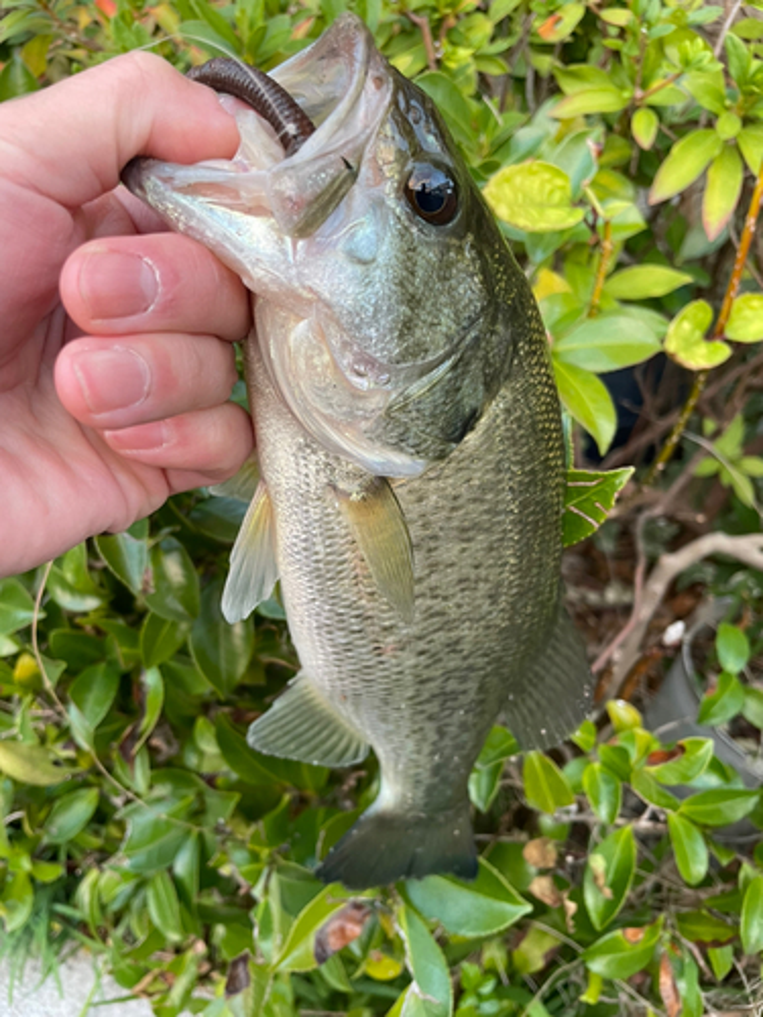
- Quick one: is the black plastic worm lure under 20 millimetres wide?
1. No 2. Yes
- 2.
- Can you tell how far the black plastic worm lure is from the camera?
1. 119 millimetres 2. 185 millimetres
- 2.
